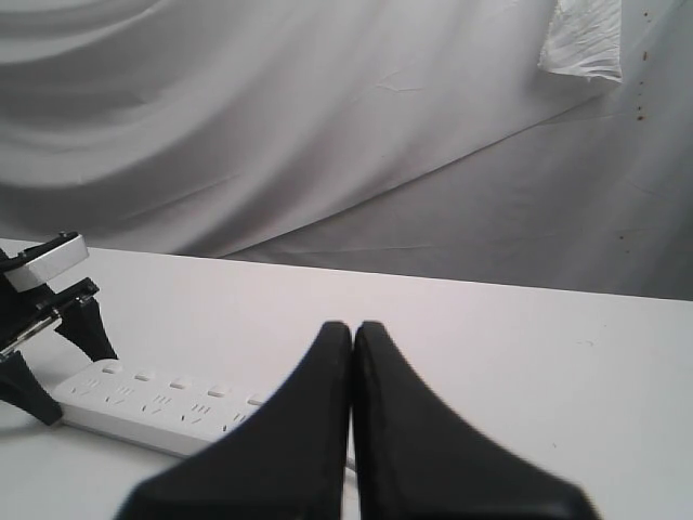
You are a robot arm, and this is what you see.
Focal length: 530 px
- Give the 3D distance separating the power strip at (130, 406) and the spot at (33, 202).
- 151.0 cm
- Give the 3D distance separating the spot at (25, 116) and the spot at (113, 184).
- 34.5 cm
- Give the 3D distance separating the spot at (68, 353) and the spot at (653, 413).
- 59.9 cm
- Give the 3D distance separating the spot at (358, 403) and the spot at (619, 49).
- 112.7 cm
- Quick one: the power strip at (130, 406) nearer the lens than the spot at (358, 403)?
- no
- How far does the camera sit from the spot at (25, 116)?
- 160.8 cm
